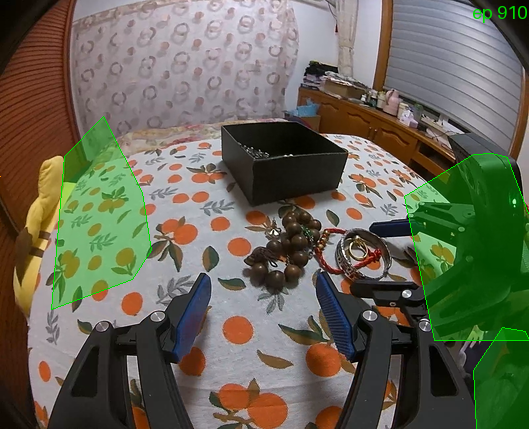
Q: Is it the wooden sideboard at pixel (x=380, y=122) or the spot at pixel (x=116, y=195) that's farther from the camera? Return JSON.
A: {"value": "wooden sideboard at pixel (x=380, y=122)"}
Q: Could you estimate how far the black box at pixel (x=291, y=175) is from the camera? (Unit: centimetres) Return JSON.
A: {"value_cm": 21}
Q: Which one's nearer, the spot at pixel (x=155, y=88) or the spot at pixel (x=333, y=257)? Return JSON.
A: {"value": "spot at pixel (x=333, y=257)"}
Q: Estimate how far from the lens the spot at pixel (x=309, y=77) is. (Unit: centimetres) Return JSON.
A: {"value_cm": 180}
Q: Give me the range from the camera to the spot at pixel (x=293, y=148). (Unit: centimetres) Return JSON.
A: {"value_cm": 33}
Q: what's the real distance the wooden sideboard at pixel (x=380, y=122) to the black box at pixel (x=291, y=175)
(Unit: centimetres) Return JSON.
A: {"value_cm": 150}
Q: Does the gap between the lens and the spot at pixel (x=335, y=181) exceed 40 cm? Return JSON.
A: {"value": false}
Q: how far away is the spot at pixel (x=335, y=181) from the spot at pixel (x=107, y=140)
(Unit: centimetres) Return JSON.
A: {"value_cm": 224}
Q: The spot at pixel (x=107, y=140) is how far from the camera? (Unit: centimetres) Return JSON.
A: {"value_cm": 147}
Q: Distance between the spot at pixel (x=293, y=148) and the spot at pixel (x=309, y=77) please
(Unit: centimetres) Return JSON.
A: {"value_cm": 217}
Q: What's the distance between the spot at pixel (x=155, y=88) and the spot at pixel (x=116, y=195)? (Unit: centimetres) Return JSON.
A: {"value_cm": 191}
